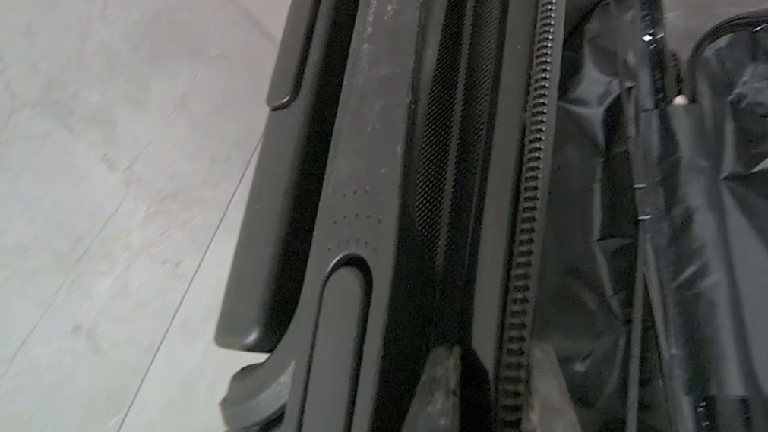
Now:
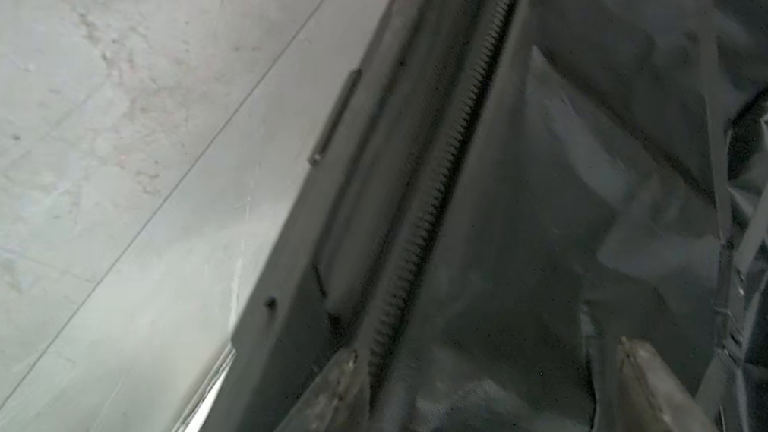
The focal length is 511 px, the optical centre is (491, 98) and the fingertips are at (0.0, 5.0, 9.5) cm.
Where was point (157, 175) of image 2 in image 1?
[179, 262]
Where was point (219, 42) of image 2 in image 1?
[199, 158]
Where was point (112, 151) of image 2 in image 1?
[142, 245]
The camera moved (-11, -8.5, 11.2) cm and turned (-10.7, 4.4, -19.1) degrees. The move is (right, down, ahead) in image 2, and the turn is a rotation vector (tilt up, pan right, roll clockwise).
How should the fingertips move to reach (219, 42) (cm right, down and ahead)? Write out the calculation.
Same point in image 1: (199, 158)
Lens distortion: small, but non-square pixels can throw off triangulation
Estimated depth ≈ 27.2 cm
Right of the camera ≈ -14.5 cm
Down from the camera ≈ -2.8 cm
Offset = (right, down, depth) − fingertips = (-14.5, -2.8, 27.2) − (0.0, 5.0, 9.5) = (-14.5, -7.8, 17.7) cm
Between the fingers? no
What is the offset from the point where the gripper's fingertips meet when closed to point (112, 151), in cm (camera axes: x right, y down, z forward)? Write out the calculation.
Same point in image 1: (142, 245)
Lens distortion: small, but non-square pixels can throw off triangulation
Estimated depth ≈ 24.6 cm
Right of the camera ≈ -18.3 cm
Down from the camera ≈ 2.4 cm
Offset = (right, down, depth) − fingertips = (-18.3, 2.4, 24.6) − (0.0, 5.0, 9.5) = (-18.3, -2.6, 15.1) cm
Between the fingers? no
